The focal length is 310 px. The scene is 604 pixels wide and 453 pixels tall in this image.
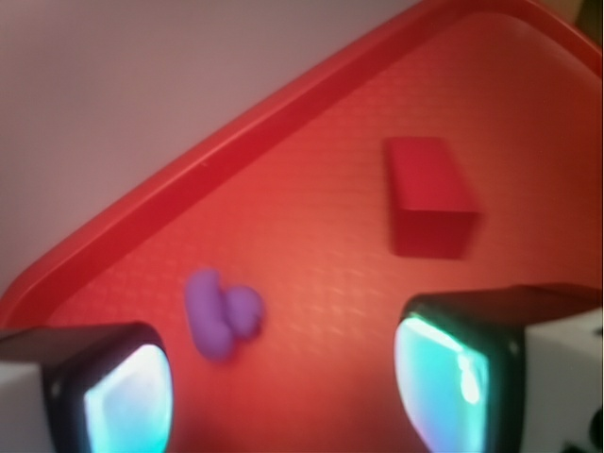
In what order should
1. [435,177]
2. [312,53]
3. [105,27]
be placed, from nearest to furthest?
[105,27] < [435,177] < [312,53]

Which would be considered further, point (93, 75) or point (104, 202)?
point (104, 202)

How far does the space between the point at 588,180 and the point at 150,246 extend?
223 millimetres

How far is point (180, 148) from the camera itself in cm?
15.1

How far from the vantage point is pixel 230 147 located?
155 millimetres

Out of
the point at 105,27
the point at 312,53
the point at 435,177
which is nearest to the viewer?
the point at 105,27

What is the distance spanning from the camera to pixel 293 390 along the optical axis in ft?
0.391

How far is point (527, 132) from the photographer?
0.157 meters

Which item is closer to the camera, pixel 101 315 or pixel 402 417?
pixel 402 417

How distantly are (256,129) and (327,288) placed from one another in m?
0.086

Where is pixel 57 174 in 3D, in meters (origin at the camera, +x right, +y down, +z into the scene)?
(-0.096, -0.024, 0.124)

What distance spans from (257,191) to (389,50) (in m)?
0.116

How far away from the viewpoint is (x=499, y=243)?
135 millimetres

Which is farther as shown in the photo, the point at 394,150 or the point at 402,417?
the point at 394,150

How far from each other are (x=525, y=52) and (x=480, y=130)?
82mm

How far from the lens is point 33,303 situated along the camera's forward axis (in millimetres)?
132

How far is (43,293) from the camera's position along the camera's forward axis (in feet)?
0.440

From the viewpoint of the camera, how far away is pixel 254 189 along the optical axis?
15.6cm

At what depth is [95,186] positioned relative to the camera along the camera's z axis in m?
0.136

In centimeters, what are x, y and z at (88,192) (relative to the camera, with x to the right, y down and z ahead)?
(-8.9, -1.8, 13.6)

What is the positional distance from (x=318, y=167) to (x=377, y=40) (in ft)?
0.283

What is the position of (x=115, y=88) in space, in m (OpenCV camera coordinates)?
(-0.069, -0.057, 0.120)

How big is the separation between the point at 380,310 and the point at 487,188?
0.266 feet
